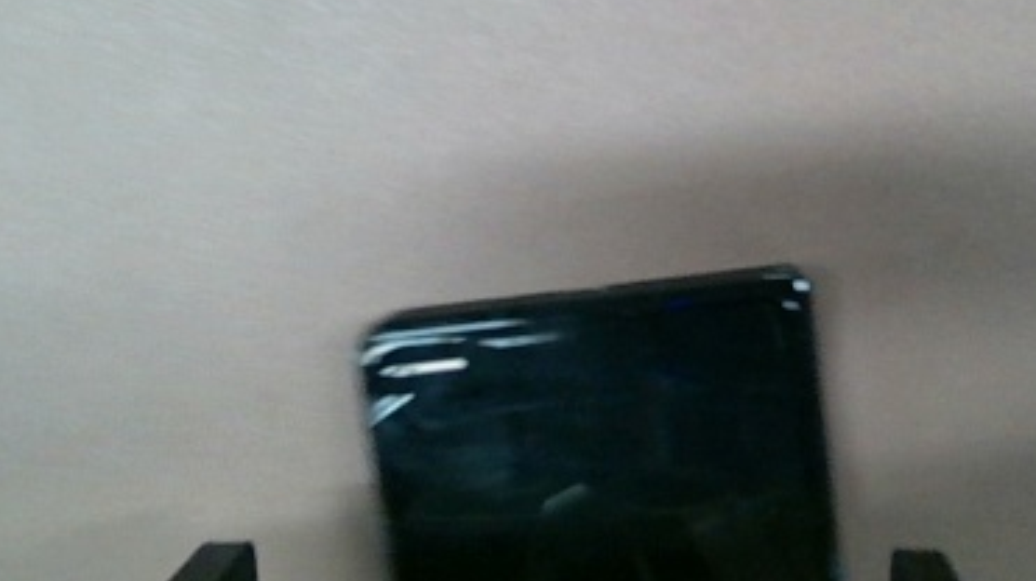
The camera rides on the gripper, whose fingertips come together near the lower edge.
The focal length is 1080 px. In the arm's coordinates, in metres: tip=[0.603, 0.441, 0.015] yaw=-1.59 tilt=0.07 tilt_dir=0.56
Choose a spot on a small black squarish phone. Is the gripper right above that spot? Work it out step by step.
Small black squarish phone: pixel (607, 493)
Where the gripper would land: (588, 554)
Gap right in the picture ≈ 0.003 m
Gap up in the picture ≈ 0.010 m
Picture right, in the arm's axes = (cos(yaw), sin(yaw)) = (cos(-1.59), sin(-1.59)) = (-0.019, -1.000)
Picture up, in the arm's axes = (-sin(yaw), cos(yaw)) = (1.000, -0.019)
Move = gap right × picture right + gap up × picture up = 0.003 × (-0.019, -1.000) + 0.010 × (1.000, -0.019) = (0.010, -0.003) m
New position = tip + move = (0.603, 0.441) + (0.010, -0.003) = (0.613, 0.438) m
Distance to move = √(0.010² + (-0.003)²) = 0.010 m
Lined up (within 0.02 m)? 0.010 < 0.02, so yes
